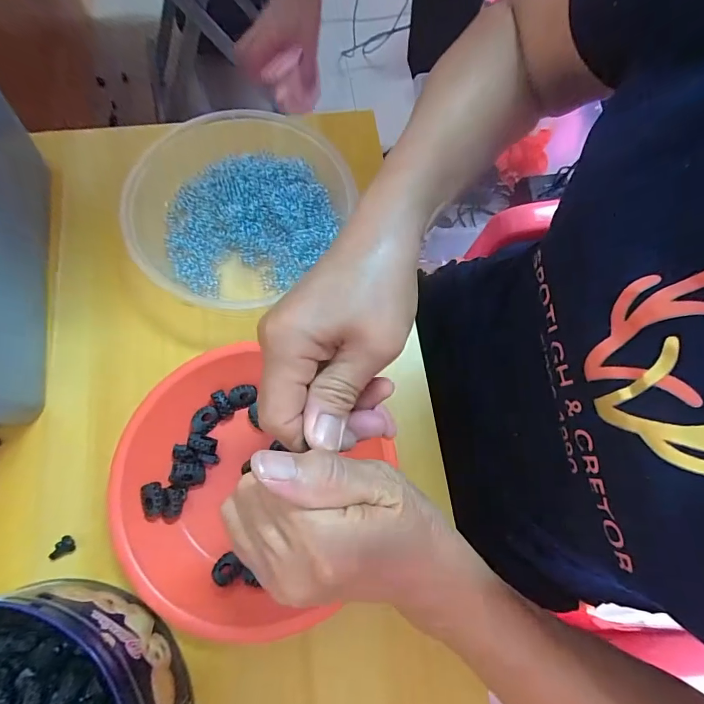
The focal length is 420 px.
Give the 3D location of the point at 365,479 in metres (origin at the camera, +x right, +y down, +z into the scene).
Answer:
(0.006, 0.057, 0.187)

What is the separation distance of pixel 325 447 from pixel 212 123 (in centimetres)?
32.3

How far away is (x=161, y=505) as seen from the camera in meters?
0.292

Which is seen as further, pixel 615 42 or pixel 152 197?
pixel 152 197

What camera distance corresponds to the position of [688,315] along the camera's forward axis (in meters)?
0.167

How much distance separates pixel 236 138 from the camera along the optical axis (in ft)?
1.230

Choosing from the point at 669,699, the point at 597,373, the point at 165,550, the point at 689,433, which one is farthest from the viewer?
the point at 165,550

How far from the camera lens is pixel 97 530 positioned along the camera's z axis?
0.308 meters

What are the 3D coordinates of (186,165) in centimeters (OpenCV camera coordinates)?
(-15.1, -17.0, 38.0)

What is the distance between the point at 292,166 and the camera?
0.381 meters

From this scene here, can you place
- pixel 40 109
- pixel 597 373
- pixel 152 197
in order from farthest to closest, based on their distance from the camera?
pixel 40 109
pixel 152 197
pixel 597 373

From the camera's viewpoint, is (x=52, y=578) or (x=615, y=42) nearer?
(x=615, y=42)

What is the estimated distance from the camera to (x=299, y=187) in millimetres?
375

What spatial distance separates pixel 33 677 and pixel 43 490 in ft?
0.395

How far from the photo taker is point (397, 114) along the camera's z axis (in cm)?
128.9

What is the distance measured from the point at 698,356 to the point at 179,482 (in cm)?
31.0

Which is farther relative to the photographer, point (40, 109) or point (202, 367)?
point (40, 109)

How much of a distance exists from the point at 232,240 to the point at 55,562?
10.89 inches

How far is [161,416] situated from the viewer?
1.031ft

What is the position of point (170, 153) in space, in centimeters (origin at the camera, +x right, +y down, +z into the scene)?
(-16.2, -17.6, 37.1)

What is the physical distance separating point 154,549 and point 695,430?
31.6 centimetres

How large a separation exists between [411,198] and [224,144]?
244 mm

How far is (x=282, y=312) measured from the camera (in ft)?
0.630
